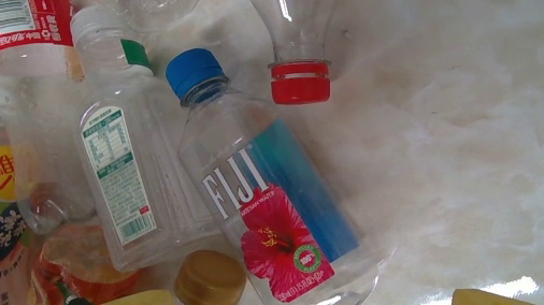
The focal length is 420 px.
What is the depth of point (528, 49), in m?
0.207
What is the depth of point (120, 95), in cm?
23.8
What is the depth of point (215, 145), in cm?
21.3
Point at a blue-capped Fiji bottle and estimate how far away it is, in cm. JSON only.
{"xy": [311, 269], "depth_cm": 19.6}
